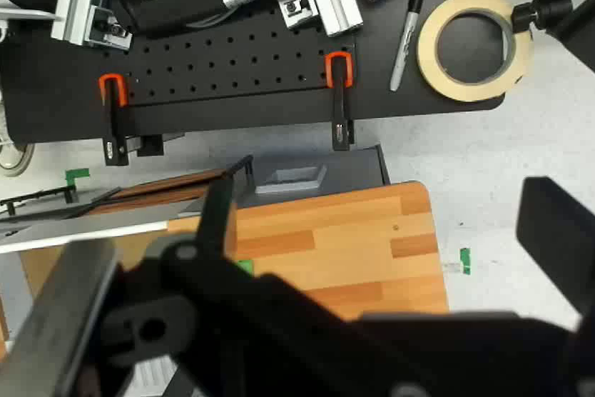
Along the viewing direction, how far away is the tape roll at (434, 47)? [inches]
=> approx. 21.2 inches
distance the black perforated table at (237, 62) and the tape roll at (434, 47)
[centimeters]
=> approx. 21.2 centimeters
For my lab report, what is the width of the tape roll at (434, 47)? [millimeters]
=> approx. 108 millimeters
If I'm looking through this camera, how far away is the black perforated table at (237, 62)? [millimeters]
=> approx. 585 millimeters
